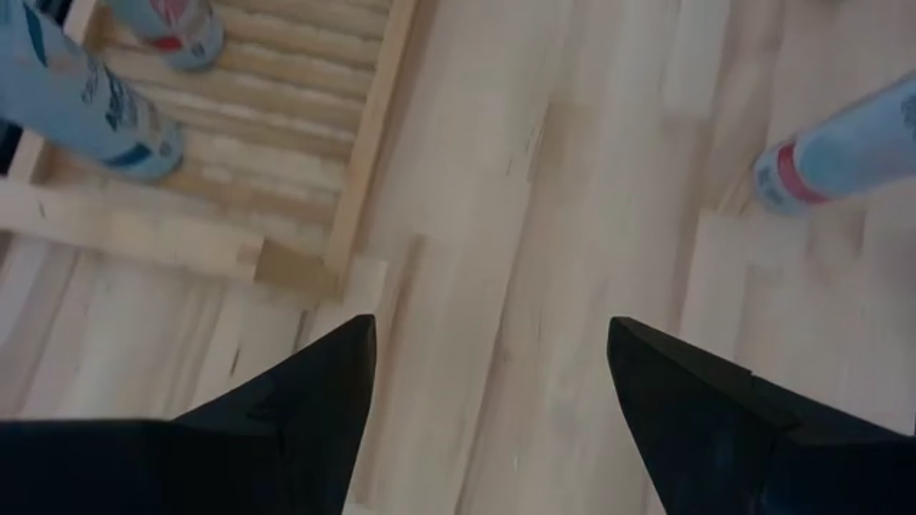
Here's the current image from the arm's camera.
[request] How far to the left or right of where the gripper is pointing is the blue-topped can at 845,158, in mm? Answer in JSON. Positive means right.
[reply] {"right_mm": 239}
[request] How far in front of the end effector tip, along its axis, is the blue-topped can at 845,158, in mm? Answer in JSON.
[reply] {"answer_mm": 208}
